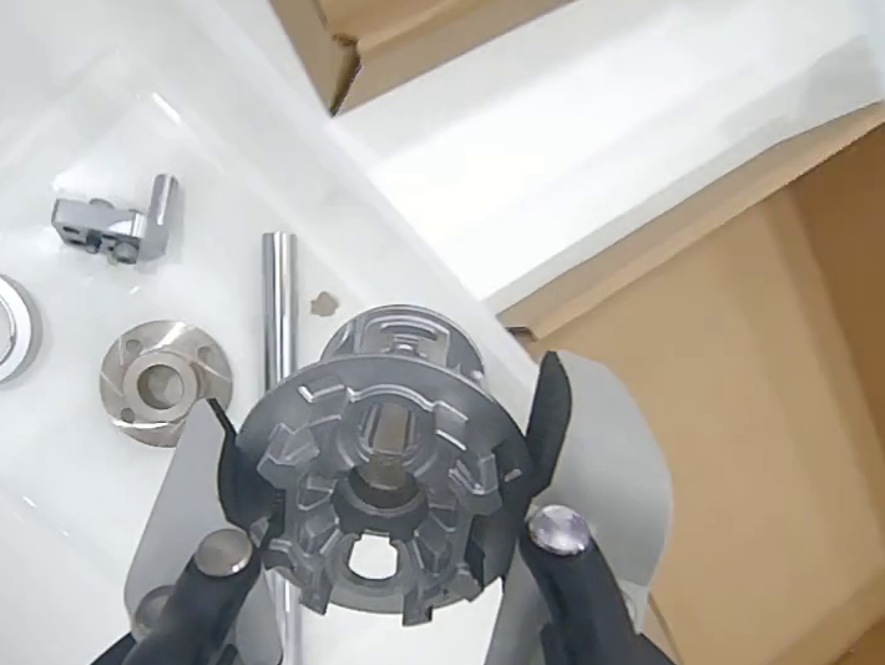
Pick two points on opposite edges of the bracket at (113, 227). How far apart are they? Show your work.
Physical size ≈ 4.7 cm
Endpoints: (62, 239), (174, 214)
Apparent size = √((174 - 62)² + (239 - 214)²) = 115 px
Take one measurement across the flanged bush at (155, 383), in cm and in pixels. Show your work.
Physical size ≈ 5.5 cm
Endpoints: (111, 419), (212, 338)
Apparent size = √((212 - 111)² + (419 - 338)²) = 129 px
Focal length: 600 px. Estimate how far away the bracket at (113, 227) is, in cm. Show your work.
Distance from the camera = focal length × physical size / apparent size = 600 × 4.7 / 115 = 24.5 cm
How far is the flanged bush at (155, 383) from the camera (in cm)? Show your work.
Distance from the camera = focal length × physical size / apparent size = 600 × 5.5 / 129 = 25.6 cm
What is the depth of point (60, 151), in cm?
25.5
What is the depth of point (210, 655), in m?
0.07
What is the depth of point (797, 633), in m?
0.37
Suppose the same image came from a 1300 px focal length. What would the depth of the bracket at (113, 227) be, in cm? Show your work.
Distance from the camera = focal length × physical size / apparent size = 1300 × 4.7 / 115 = 53.1 cm
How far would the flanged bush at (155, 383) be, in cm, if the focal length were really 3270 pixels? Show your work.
Distance from the camera = focal length × physical size / apparent size = 3270 × 5.5 / 129 = 139.4 cm
